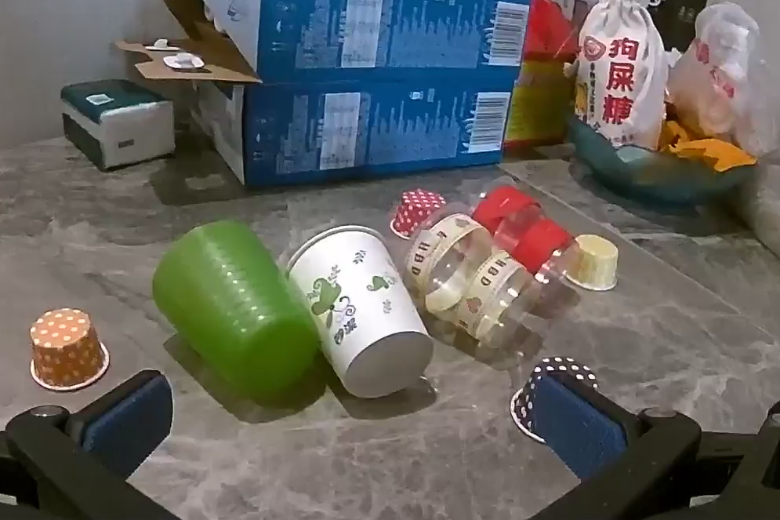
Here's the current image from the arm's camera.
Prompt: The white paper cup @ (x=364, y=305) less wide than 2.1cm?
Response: No

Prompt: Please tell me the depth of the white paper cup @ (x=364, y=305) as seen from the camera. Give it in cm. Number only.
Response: 29.5

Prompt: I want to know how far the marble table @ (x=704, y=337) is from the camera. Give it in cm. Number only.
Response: 37.8

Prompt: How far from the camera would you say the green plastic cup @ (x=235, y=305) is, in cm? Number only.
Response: 28.6

